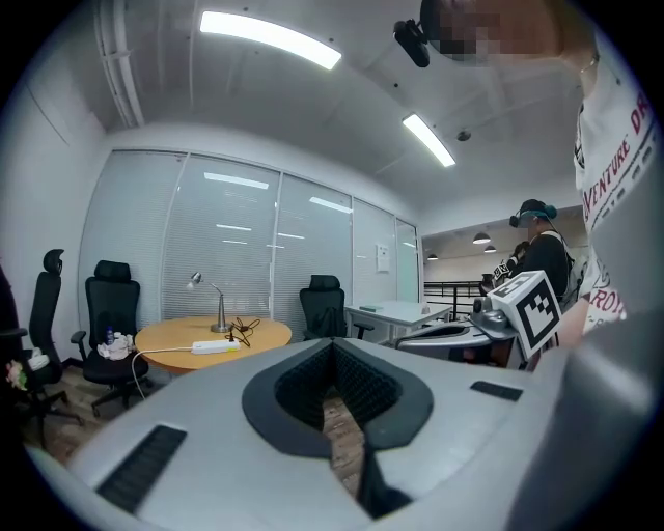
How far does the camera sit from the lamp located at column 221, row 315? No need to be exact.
88 cm
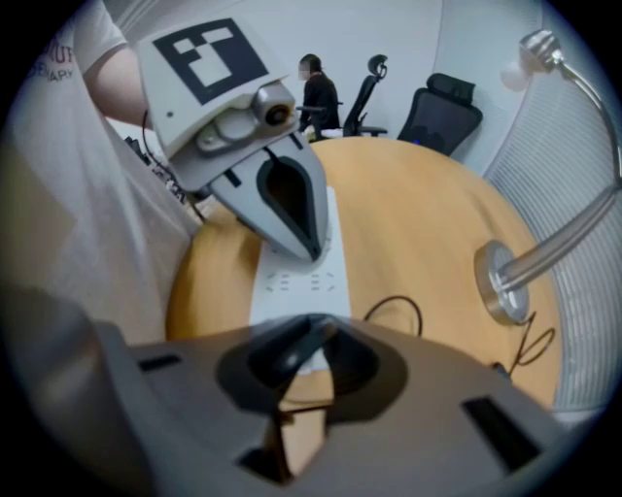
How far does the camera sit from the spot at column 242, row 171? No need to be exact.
9 cm
